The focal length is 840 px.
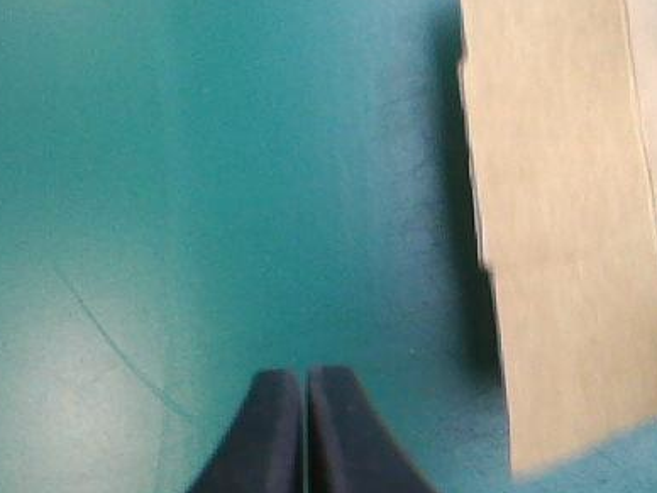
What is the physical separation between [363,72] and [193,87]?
6.9 centimetres

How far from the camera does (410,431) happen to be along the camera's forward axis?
32.4 centimetres

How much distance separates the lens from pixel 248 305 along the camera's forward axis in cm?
33.1

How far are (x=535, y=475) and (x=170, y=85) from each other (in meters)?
0.207

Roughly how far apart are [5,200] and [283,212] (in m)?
0.115

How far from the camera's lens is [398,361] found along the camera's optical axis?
0.324 m

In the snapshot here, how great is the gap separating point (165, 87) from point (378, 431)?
265mm

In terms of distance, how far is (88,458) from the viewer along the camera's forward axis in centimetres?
33.3

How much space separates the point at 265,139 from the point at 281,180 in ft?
0.059

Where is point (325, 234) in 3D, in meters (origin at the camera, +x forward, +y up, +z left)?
(0.327, 0.005, 0.001)

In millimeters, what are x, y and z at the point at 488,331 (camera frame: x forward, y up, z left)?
(321, -32, -60)

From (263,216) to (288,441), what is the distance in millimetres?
240

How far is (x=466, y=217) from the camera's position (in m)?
0.322

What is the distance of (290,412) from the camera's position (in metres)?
0.102

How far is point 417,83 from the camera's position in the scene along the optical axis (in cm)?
32.5

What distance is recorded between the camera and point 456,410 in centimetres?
32.2

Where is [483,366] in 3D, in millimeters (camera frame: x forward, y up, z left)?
(321, -45, -58)

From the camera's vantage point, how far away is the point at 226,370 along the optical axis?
33.0 cm
